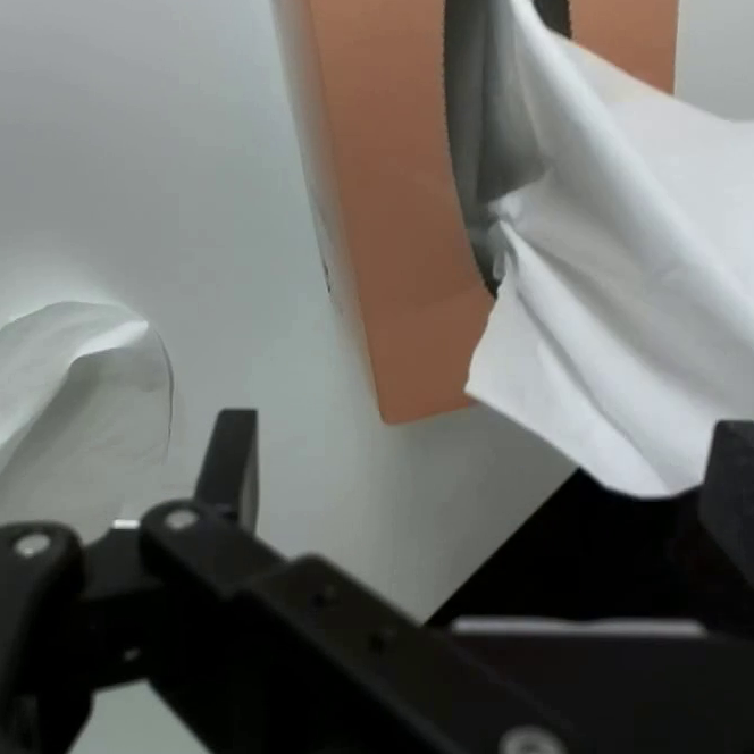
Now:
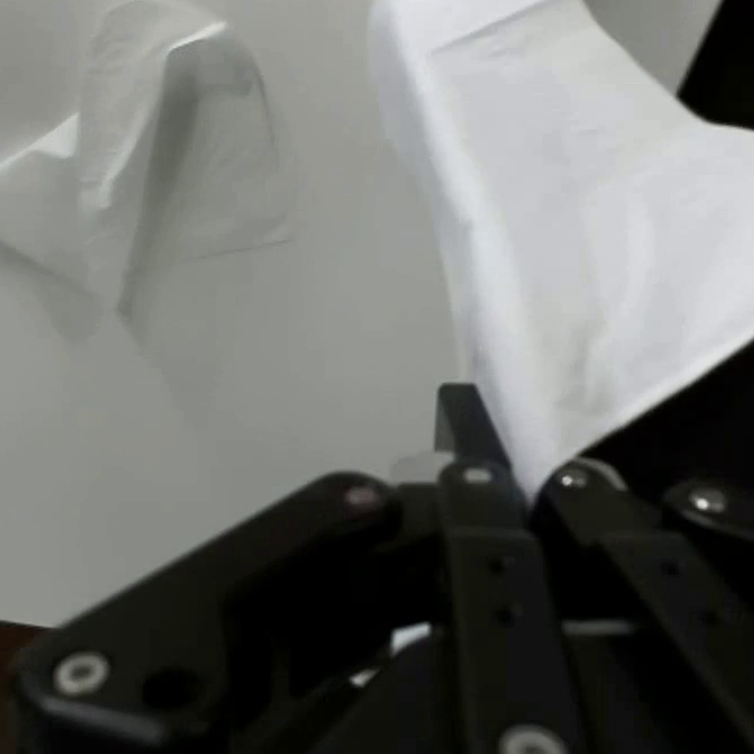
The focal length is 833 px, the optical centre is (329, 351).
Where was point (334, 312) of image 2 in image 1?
hidden
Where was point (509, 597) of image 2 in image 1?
on the gripper
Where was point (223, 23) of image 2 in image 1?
[146, 323]
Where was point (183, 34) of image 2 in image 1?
[98, 327]
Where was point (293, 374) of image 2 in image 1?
hidden
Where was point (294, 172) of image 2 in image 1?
[182, 467]
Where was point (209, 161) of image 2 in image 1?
[89, 443]
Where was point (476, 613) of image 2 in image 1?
on the gripper
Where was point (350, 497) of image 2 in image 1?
on the gripper
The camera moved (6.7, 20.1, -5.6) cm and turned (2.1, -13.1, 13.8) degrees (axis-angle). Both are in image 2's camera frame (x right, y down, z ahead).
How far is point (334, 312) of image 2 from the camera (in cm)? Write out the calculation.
Match in image 1: hidden, so can't triangulate
Estimated depth: about 57.3 cm
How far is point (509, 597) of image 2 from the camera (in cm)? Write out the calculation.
Match in image 1: it moves with the camera, so can't triangulate
Estimated depth: about 9.2 cm
